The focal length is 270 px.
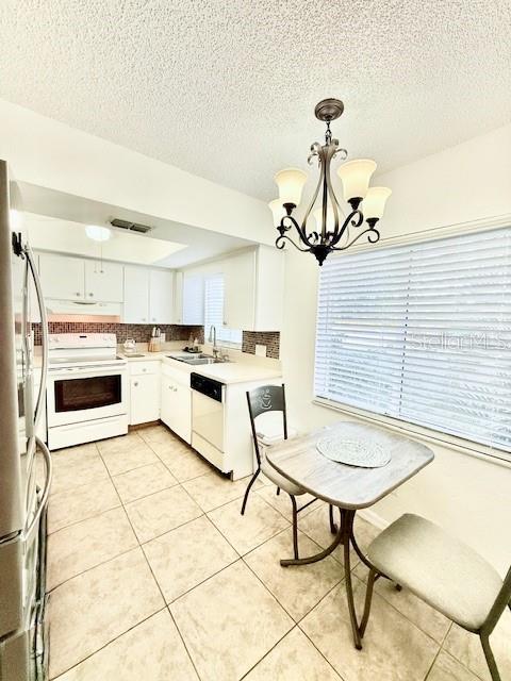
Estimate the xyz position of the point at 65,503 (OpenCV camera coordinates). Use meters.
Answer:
(-1.48, 1.27, 2.11)

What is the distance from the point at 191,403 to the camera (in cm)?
287

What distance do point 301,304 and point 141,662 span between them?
2429mm

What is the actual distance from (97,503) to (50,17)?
2.76m

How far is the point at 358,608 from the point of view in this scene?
4.56ft

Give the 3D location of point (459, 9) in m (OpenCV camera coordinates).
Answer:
(0.72, -1.17, 0.95)

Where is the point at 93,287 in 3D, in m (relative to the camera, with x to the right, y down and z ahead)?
(-1.97, -0.64, 3.29)

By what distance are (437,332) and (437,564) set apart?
1218 mm

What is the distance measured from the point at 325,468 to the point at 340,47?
6.05 feet

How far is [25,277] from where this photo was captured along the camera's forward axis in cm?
101

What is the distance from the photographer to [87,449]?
2.94 m

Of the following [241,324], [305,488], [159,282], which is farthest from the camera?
[159,282]

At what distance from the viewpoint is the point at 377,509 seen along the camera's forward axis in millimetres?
2027

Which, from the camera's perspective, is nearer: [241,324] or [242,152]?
[242,152]

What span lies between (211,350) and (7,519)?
10.2 feet

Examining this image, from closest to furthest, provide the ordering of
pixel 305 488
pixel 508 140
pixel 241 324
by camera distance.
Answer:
pixel 305 488
pixel 508 140
pixel 241 324

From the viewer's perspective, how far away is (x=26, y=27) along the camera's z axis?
1043mm

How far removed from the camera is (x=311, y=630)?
1279 millimetres

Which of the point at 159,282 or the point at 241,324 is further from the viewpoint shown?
the point at 159,282

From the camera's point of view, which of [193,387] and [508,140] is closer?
[508,140]

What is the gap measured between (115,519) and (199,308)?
8.40 ft

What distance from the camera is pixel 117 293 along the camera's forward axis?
3475mm

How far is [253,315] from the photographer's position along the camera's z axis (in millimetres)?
2646
